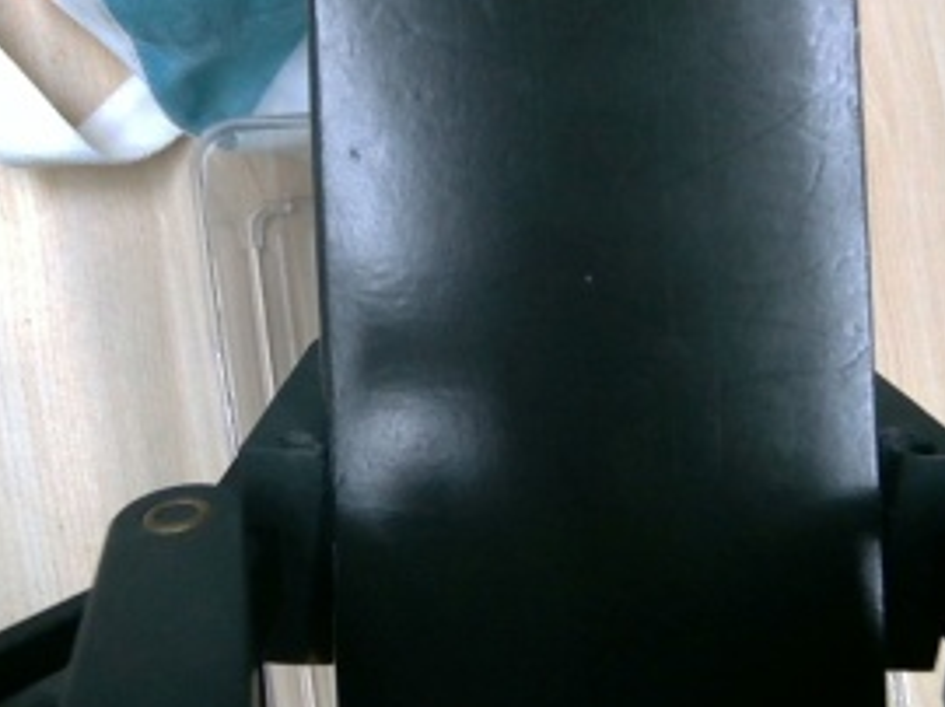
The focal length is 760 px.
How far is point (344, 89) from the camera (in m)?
0.07
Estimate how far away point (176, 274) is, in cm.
23.4
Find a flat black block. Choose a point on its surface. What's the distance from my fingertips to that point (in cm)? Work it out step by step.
Where the fingertips would meet: at (562, 376), depth: about 11.2 cm
Flat black block: at (586, 264), depth: about 7.1 cm
Ahead = object depth - fingertip depth = 7.1 - 11.2 = -4.1 cm
Right of the fingertips: about -0.1 cm
Down from the fingertips: about -1.3 cm
Straight-line distance = sqrt(ahead^2 + right^2 + down^2) = sqrt((-4.1)^2 + (-0.1)^2 + (-1.3)^2) = 4.3 cm
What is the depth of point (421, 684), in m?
0.07
